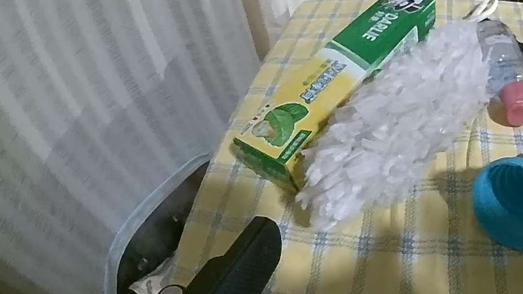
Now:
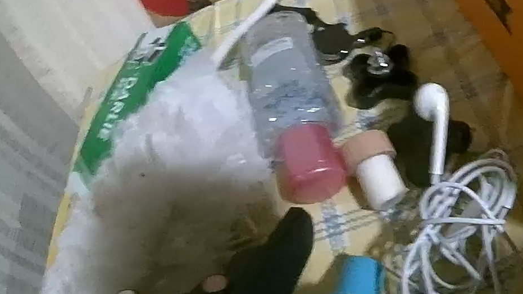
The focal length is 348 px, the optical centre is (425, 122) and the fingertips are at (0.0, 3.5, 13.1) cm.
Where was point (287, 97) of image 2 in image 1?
[512, 67]
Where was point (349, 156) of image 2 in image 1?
out of view
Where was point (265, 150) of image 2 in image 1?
[492, 89]
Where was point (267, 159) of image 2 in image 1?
[489, 95]
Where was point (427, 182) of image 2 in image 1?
out of view
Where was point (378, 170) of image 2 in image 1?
out of view
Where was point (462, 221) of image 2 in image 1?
out of view
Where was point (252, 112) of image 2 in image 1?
[489, 66]
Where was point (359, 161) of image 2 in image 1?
out of view
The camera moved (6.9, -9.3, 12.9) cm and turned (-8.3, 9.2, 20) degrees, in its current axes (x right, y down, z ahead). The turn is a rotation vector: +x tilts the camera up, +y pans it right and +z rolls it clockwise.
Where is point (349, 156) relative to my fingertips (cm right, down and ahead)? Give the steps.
In image 1: out of view, so can't triangulate
Depth ≈ 15.1 cm
Right of the camera = (x - centre x) * depth / focal length = (349 - 425) * 15.1 / 348 = -3.3 cm
Down from the camera = (y - centre y) * depth / focal length = (156 - 122) * 15.1 / 348 = 1.5 cm
From the fingertips = (right, down, depth) - fingertips = (-3.3, 1.5, 15.1) - (0.0, 3.5, 13.1) = (-3.3, -2.0, 2.0) cm
If I closed now, would that point be between the fingertips? no
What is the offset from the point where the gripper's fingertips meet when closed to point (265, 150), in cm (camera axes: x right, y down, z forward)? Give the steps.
In image 1: (492, 89)
Lens distortion: too large to triangulate
Depth ≈ 15.7 cm
Right of the camera ≈ -7.8 cm
Down from the camera ≈ 1.4 cm
From the fingertips = (right, down, depth) - fingertips = (-7.8, 1.4, 15.7) - (0.0, 3.5, 13.1) = (-7.8, -2.1, 2.6) cm
If I closed now, would that point be between the fingertips? no
